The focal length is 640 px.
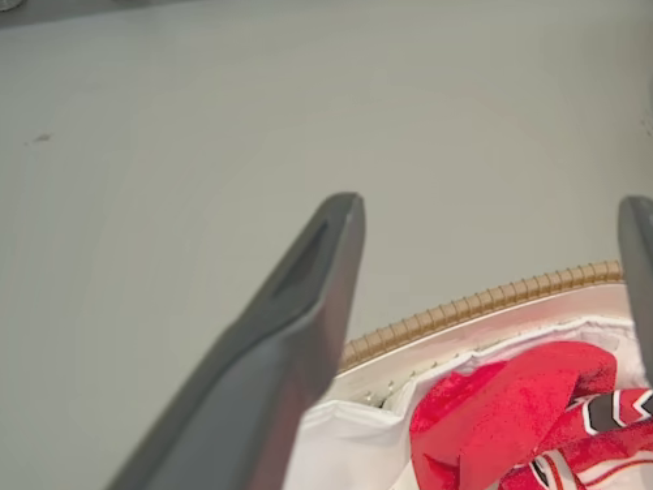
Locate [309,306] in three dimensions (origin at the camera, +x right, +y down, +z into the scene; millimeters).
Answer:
(-2, 9, 92)

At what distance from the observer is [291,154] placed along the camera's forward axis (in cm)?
57.3

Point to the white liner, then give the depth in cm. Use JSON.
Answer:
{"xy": [342, 476], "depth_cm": 35.5}

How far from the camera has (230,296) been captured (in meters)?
0.507

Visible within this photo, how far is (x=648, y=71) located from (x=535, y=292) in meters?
0.412

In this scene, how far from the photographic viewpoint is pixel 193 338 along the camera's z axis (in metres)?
0.493

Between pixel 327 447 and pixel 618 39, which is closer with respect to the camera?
pixel 327 447

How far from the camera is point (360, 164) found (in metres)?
0.564

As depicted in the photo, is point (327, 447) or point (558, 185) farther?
point (558, 185)

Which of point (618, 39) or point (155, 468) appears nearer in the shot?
point (155, 468)

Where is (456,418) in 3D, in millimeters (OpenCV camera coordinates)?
(67, 90, 324)

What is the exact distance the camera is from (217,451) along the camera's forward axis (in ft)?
0.243

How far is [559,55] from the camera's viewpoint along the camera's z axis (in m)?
0.627

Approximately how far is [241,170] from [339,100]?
0.114 metres

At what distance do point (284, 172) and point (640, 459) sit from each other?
0.363 meters

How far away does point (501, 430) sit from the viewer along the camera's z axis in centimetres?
30.7

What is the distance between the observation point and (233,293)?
508 millimetres

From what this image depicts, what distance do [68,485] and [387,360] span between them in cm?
24.2
